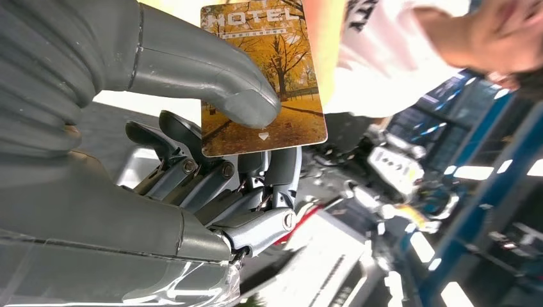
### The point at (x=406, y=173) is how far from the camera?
6.2 feet

